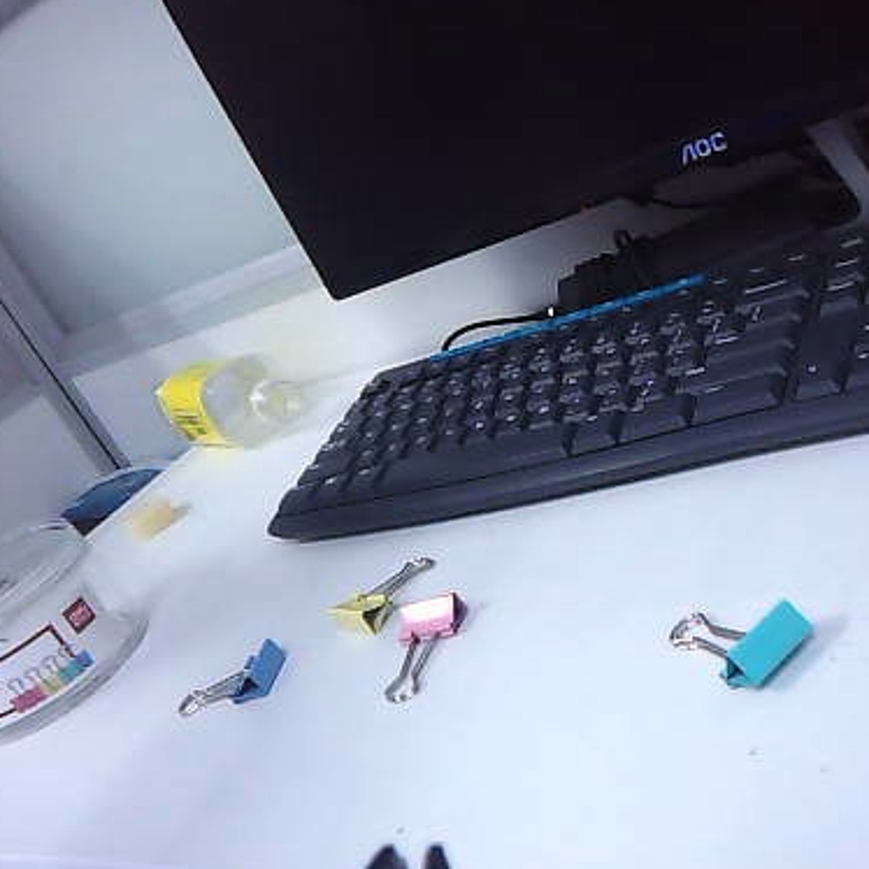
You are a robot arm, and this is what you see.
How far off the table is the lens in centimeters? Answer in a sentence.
It's 19.8 centimetres up.
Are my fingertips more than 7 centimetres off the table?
Yep.
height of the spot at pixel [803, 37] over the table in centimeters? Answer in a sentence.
Its height is 12.0 centimetres.
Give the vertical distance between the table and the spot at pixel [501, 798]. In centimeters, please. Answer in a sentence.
It's 0.0 centimetres up.
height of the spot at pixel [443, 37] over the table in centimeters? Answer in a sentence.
It's 18.5 centimetres up.
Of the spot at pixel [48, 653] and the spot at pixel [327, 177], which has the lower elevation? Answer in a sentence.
It's the spot at pixel [48, 653].
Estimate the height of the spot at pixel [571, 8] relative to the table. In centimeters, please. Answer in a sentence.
It's 17.2 centimetres up.
